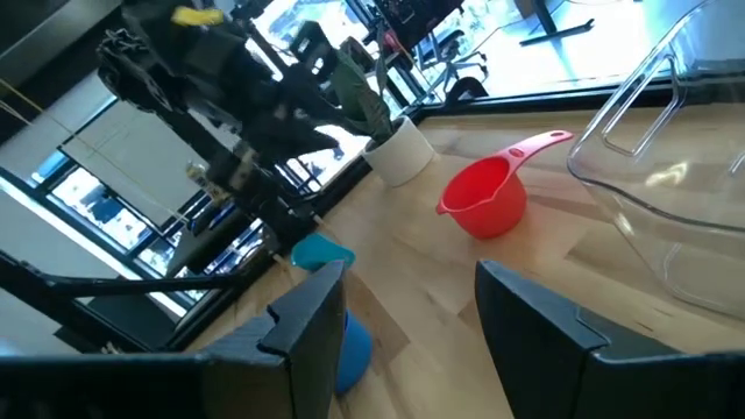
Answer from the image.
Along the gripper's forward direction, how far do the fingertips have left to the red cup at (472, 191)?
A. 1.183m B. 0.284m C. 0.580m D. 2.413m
B
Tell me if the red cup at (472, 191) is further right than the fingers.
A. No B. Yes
B
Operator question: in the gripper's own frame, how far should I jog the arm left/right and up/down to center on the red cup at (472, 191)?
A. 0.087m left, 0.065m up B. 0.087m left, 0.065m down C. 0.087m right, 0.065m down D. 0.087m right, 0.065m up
C
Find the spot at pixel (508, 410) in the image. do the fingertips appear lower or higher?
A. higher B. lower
A
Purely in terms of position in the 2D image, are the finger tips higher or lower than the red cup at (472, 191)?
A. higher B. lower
B
